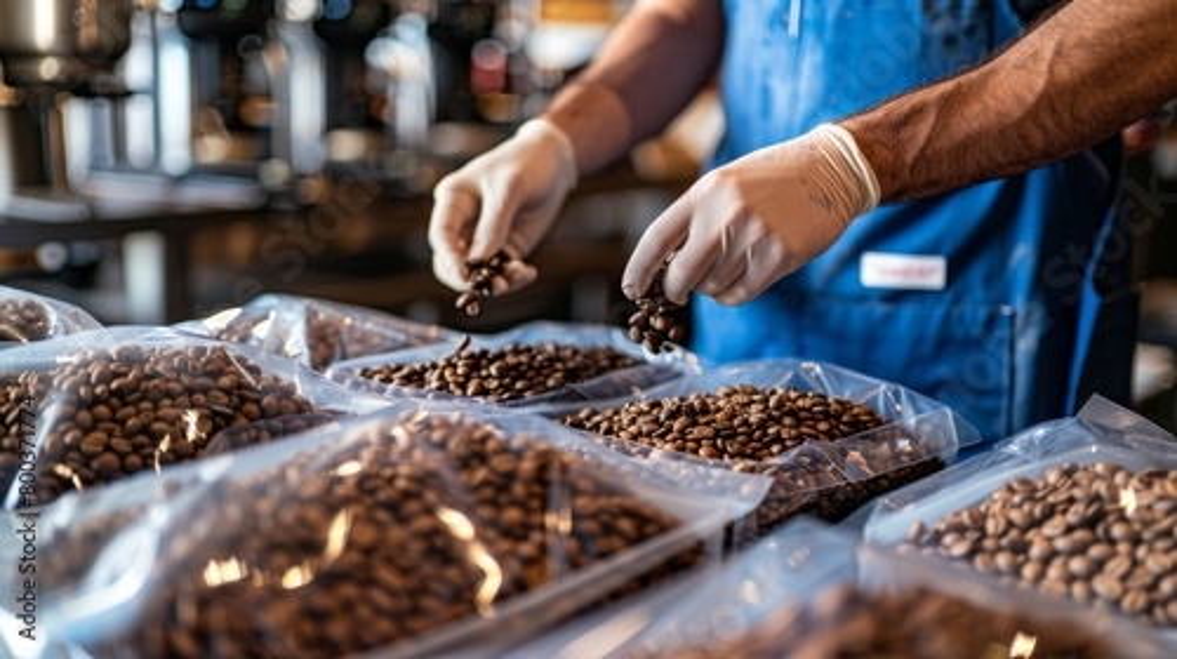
The overall length of the white name tag works out to 0.2 ft.
The z-distance from the camera to the white name tag is 4.8 ft.
The real width of the white latex glove located at (756, 220) is roughly 0.3 ft.
From where the picture was taken, the plastic bag of coffee beans located at (789, 431) is about 3.9 ft away.
By my estimate, the white latex glove located at (756, 220) is 4.1 ft from the camera.
